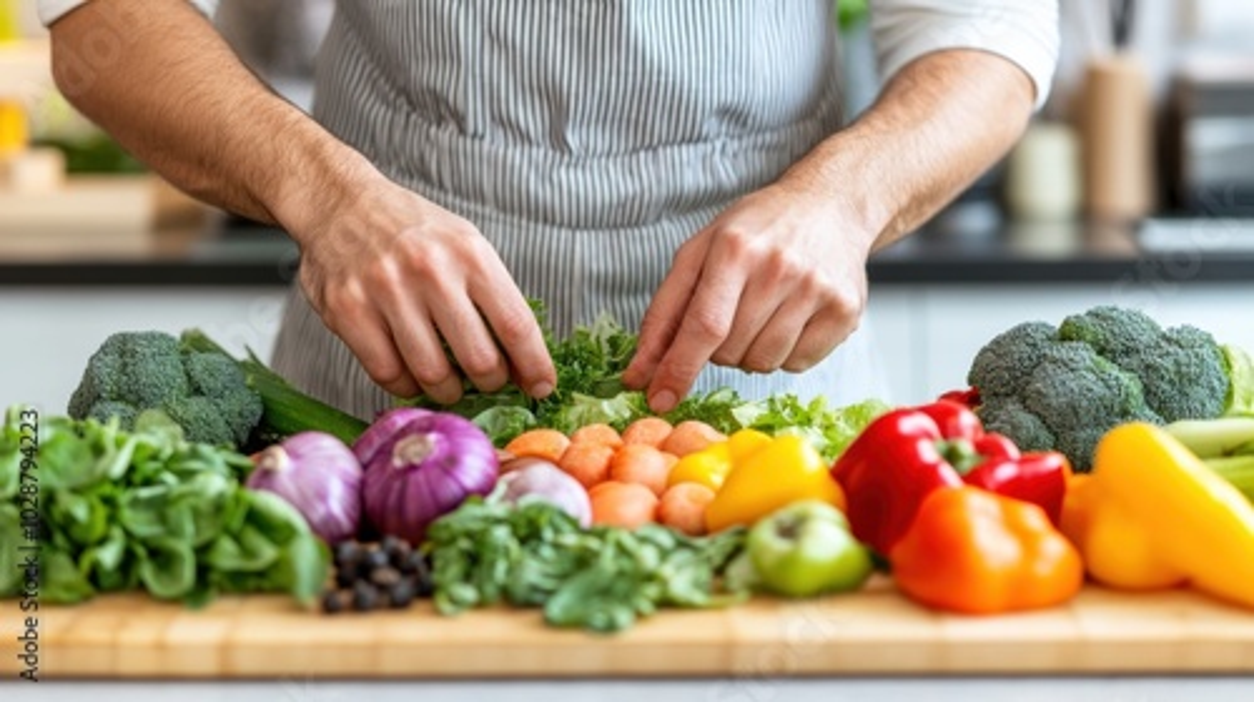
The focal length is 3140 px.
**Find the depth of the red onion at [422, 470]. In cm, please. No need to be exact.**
148

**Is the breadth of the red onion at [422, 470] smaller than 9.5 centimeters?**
yep

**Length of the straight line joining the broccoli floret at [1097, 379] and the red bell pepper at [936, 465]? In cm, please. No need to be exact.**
17

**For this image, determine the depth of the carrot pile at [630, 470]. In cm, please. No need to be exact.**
153

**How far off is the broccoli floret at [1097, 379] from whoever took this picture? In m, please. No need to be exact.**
1.60

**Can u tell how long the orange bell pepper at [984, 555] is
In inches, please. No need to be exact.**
3

